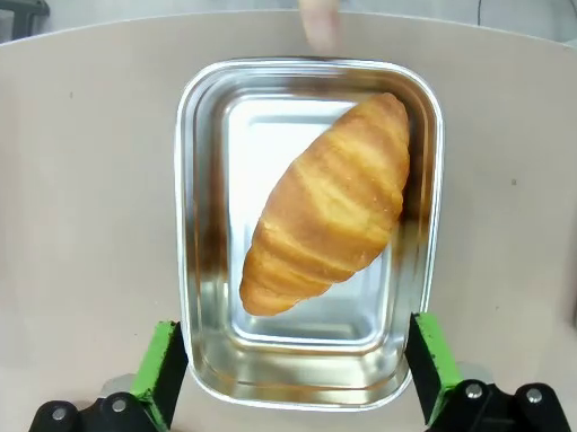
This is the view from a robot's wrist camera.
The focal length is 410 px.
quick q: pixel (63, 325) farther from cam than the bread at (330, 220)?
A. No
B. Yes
B.

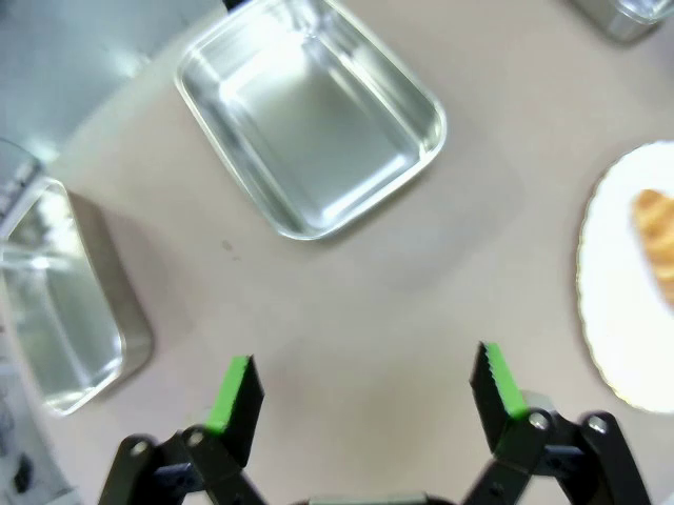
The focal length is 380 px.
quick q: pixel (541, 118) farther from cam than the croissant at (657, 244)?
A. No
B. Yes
B.

